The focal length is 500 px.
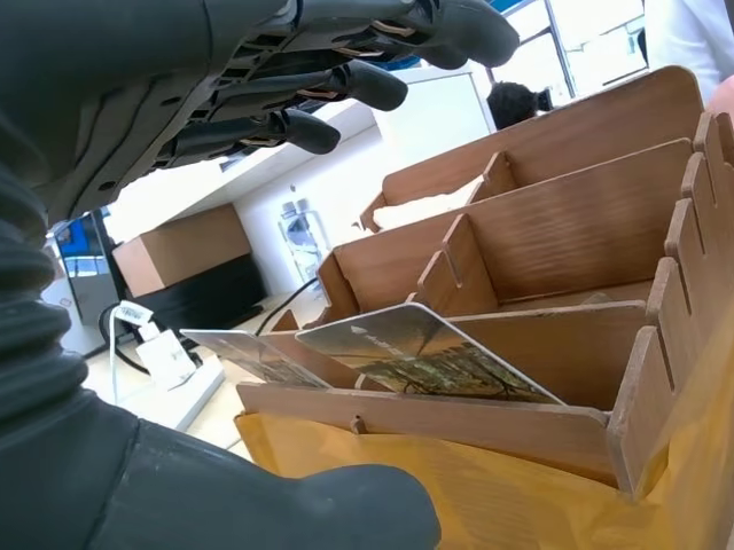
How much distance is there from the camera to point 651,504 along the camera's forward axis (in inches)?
3.90

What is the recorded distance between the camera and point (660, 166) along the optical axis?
16.4 centimetres

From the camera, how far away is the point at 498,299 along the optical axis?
225 millimetres

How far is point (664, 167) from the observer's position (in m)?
0.16

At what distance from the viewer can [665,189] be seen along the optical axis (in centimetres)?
16.7

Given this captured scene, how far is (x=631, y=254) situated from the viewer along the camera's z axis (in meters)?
0.18

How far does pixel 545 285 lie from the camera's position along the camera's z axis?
0.21 meters

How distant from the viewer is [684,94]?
184 mm

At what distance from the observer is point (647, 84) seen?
7.50 inches
